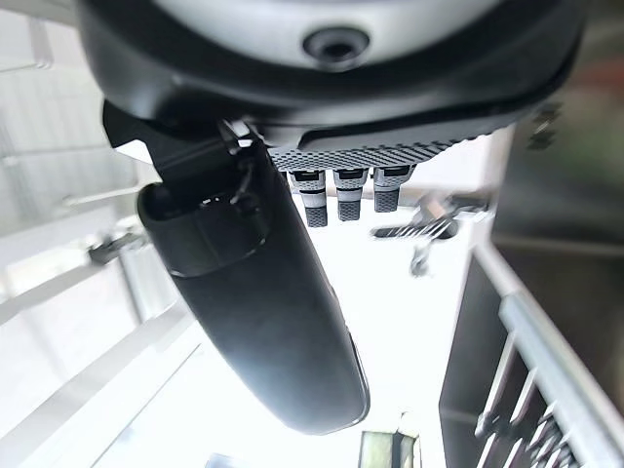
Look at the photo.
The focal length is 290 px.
Prompt: What distance separates pixel (305, 35) from the camera (millimetres)?
Response: 41 millimeters.

Prompt: What distance separates pixel (270, 408) from the camera (millimetres)?
Response: 79 millimeters.

Prompt: What distance separates pixel (555, 119) from the camera (millimetres)?
Response: 287 millimeters.

Prompt: What distance separates pixel (326, 316) from the camera (millimetres)?
Response: 68 millimeters.

Prompt: What distance separates pixel (261, 378) from the camera (millimetres)?
Response: 74 millimeters.

Prompt: What distance separates pixel (361, 91) from the camera (millimetres)?
Response: 48 millimeters.

Prompt: Tell me the distance from the viewpoint to pixel (560, 127). Answer in millimetres.
Response: 289 millimeters.

